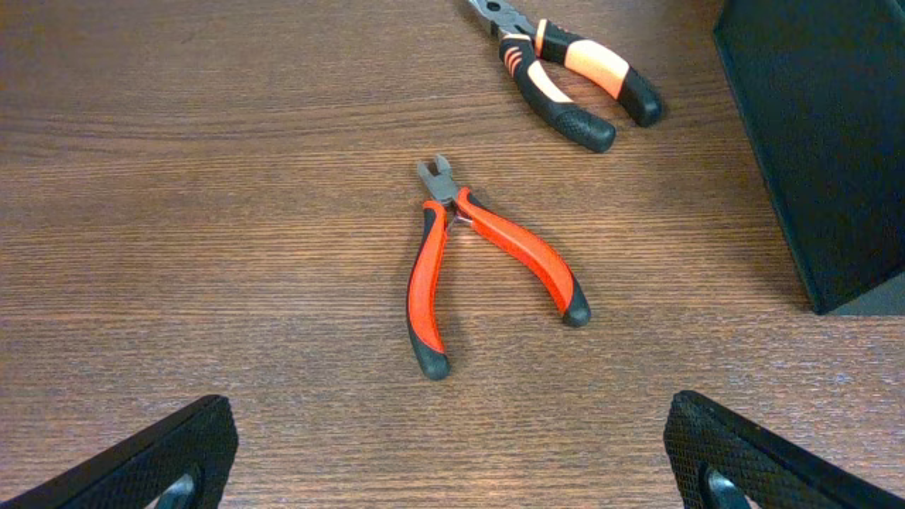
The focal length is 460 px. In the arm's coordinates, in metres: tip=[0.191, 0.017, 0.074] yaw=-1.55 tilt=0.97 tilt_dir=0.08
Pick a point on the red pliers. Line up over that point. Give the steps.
Red pliers: pixel (514, 239)
Spot straight below the gripper: (468, 459)
Offset right in the picture ≈ 0.021 m
Offset up in the picture ≈ 0.089 m
Picture right, in the arm's axes = (cos(yaw), sin(yaw)) = (cos(-1.55), sin(-1.55)) = (0.021, -1.000)
Picture up, in the arm's axes = (-sin(yaw), cos(yaw)) = (1.000, 0.021)
Move = offset right × picture right + offset up × picture up = 0.021 × (0.021, -1.000) + 0.089 × (1.000, 0.021) = (0.089, -0.019) m
Target = tip + move = (0.191, 0.017) + (0.089, -0.019) = (0.280, -0.002) m
Length of the move = √(0.089² + (-0.019)²) = 0.091 m
Lined up before moving (within 0.02 m)? 0.091 ≥ 0.02, so no
